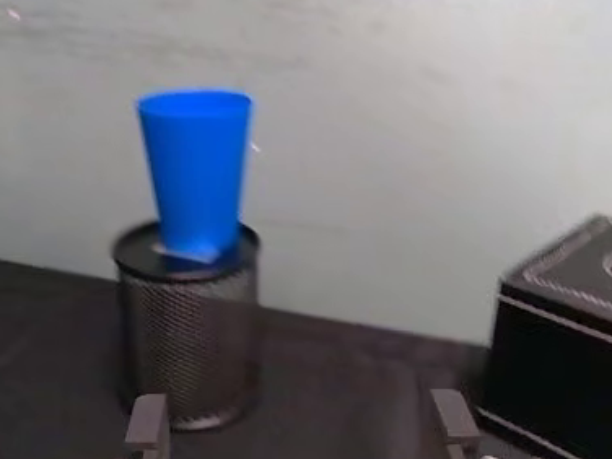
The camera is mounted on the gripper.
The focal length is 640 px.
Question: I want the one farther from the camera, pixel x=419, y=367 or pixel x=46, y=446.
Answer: Pixel x=419, y=367

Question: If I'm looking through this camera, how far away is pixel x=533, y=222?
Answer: Around 67 cm

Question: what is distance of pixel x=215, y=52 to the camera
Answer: Around 70 cm

